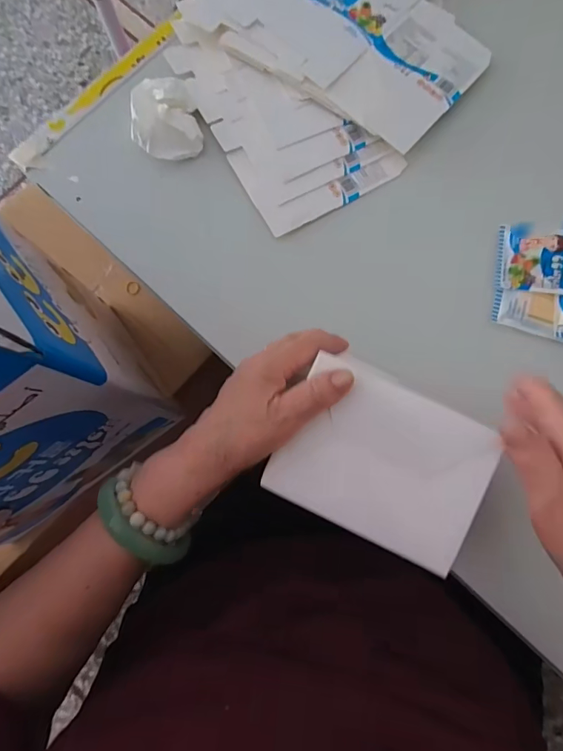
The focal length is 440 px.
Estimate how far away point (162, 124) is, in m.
0.425
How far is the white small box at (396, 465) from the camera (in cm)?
30.1
